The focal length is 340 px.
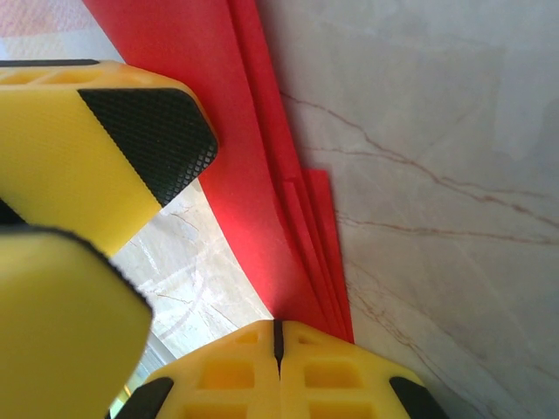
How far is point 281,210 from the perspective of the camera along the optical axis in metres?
0.07

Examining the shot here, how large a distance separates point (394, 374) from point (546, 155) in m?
0.04

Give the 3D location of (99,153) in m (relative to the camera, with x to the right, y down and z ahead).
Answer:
(-0.032, -0.011, 0.063)

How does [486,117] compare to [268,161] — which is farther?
[268,161]

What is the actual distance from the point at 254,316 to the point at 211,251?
0.03 metres

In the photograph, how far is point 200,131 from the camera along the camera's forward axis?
0.07 m

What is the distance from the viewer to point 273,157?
6.3 cm

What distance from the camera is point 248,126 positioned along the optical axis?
2.45 inches

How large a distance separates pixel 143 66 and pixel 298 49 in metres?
0.04

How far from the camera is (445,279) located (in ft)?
0.17

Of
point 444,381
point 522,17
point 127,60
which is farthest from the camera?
point 127,60

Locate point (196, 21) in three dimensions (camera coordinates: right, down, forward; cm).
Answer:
(-1.4, -3.3, 5.9)

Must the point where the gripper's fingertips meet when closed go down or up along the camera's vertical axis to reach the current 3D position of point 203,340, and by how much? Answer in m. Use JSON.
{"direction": "down", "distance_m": 0.027}

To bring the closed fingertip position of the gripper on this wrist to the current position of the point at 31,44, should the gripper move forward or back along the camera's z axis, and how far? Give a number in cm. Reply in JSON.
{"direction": "forward", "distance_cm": 7.1}

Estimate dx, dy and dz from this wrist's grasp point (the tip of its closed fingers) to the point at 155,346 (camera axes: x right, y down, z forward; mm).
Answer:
(-98, 74, 182)

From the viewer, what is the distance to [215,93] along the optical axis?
0.212 feet

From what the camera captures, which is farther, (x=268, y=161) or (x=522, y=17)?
(x=268, y=161)

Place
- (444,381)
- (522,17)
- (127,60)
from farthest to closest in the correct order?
(127,60) > (444,381) > (522,17)

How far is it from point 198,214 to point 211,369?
49mm

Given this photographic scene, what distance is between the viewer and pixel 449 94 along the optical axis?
4.0cm

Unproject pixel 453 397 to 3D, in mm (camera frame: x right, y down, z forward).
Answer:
(32, 33, 60)

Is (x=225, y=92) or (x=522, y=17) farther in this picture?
(x=225, y=92)

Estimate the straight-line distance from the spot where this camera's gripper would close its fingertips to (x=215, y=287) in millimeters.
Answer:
38

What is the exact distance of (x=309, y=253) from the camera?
6.9 centimetres

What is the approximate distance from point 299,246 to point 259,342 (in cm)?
2.5

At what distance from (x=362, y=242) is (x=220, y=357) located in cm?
3.7

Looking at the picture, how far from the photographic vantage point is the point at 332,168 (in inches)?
2.31
